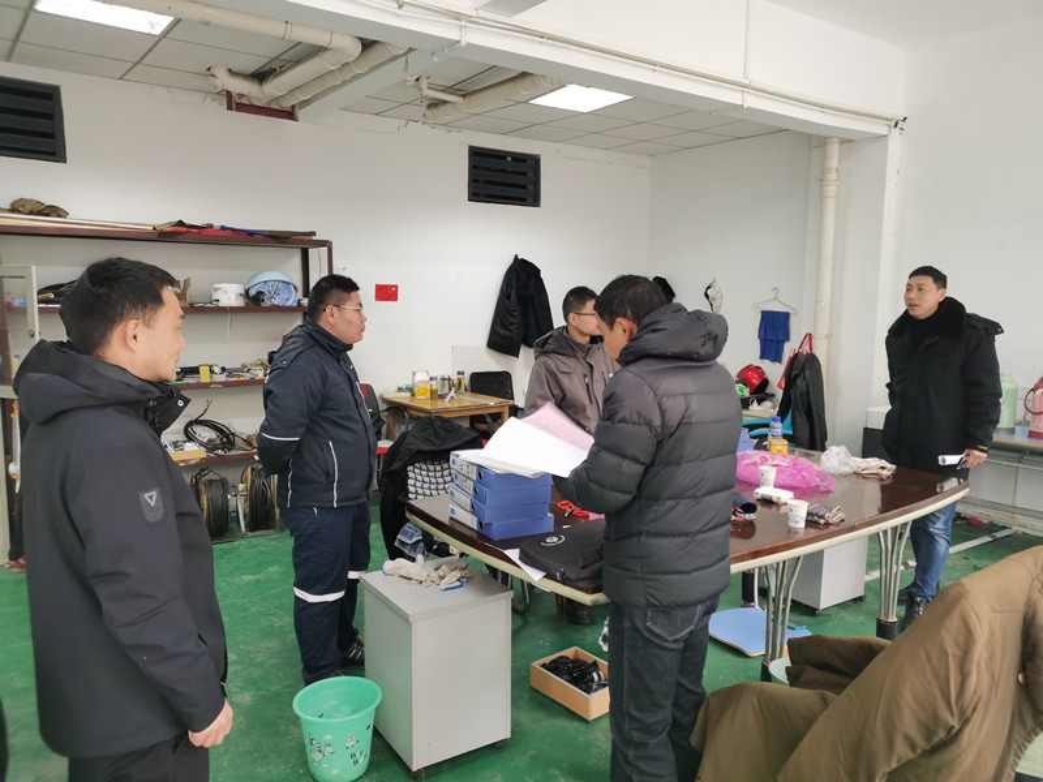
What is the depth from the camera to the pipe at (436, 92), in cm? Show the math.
Edge pixels: (416, 78), (460, 102)
True span across the view ≈ 33.0 cm
Apparent span = √((460 - 416)² + (102 - 78)²) = 50 px
Focal length ≈ 810 px
Distance = focal length · true span / apparent span = 810 · 33.0 / 50 = 534.6 cm
